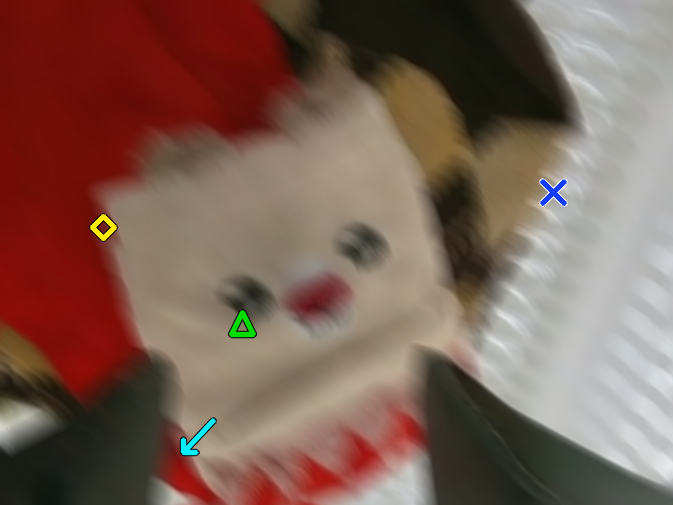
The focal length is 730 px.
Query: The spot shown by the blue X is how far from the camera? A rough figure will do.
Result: Approximately 23 centimetres
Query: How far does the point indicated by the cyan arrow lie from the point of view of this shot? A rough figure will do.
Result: Approximately 18 centimetres
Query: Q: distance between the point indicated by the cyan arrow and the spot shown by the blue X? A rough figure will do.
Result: Approximately 13 centimetres
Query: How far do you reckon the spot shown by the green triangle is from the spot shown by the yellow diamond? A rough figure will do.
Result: Approximately 4 centimetres
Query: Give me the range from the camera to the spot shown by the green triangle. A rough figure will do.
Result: Approximately 17 centimetres
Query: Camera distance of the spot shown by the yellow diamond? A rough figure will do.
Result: Approximately 17 centimetres
